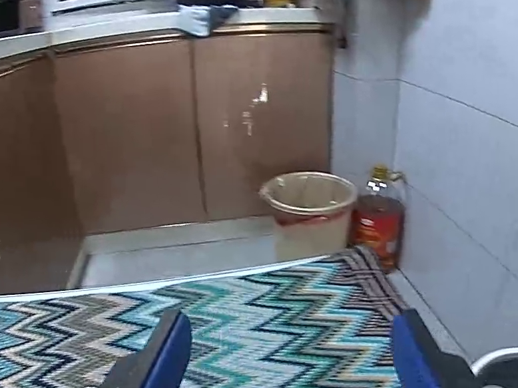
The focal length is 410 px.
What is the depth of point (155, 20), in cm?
109.6
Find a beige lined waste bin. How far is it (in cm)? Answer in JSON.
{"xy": [313, 221], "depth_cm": 113.2}
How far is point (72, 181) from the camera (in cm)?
124.5
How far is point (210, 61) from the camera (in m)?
1.20
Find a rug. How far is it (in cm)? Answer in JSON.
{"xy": [291, 366], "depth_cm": 38.3}
